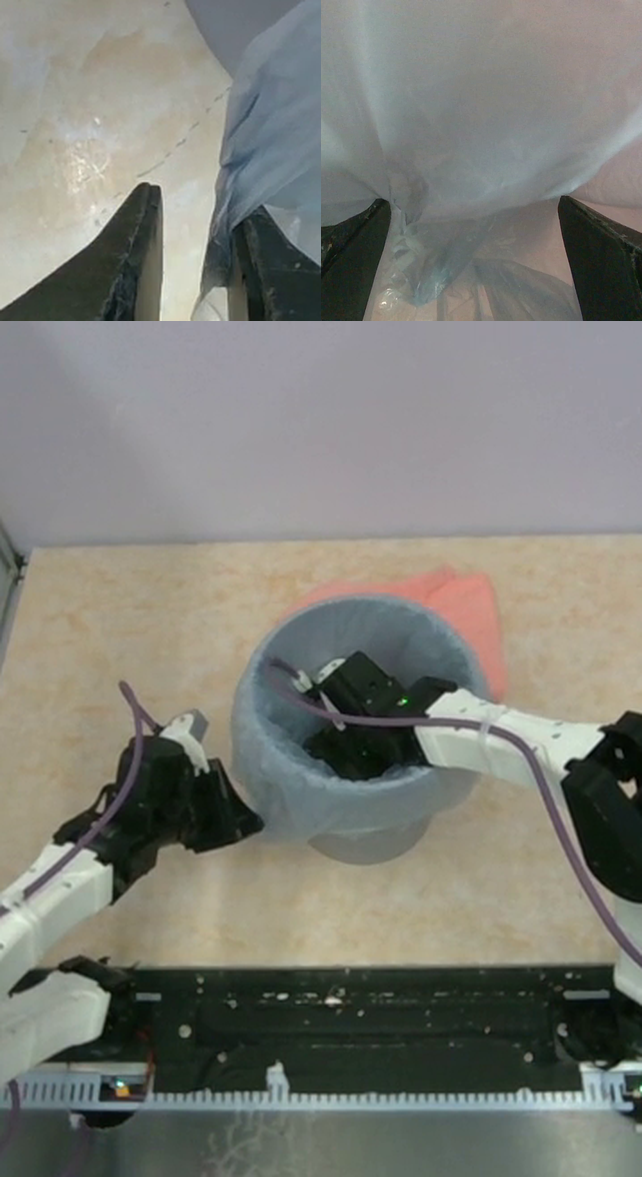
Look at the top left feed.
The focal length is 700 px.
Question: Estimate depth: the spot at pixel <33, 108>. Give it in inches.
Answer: Depth: 7.7 in.

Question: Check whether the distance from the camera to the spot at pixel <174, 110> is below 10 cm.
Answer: No.

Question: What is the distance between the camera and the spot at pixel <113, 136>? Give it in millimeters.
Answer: 210 mm.

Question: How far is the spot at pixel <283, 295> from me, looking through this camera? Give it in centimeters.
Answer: 9.2 cm.

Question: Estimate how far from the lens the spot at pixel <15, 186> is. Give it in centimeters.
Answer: 19.9 cm.

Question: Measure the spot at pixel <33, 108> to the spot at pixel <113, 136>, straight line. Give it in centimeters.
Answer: Approximately 2.7 cm.

